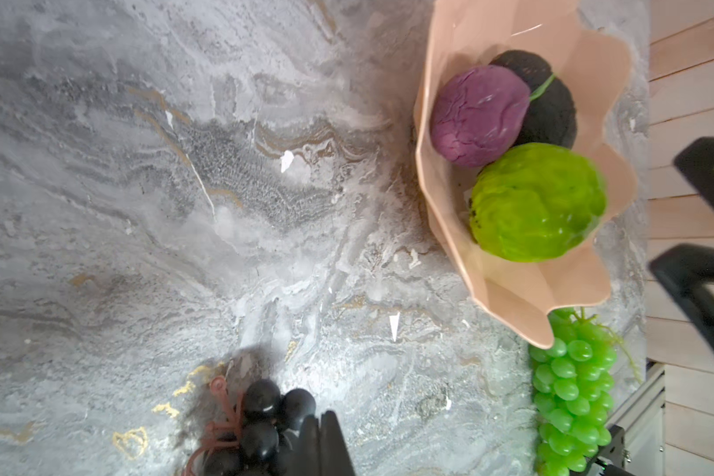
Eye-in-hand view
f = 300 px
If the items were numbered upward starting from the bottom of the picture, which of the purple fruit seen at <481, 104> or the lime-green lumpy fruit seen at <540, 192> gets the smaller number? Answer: the lime-green lumpy fruit
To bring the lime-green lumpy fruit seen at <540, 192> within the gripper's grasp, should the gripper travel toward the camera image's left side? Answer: no
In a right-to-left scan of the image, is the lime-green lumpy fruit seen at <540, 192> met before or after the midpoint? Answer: before
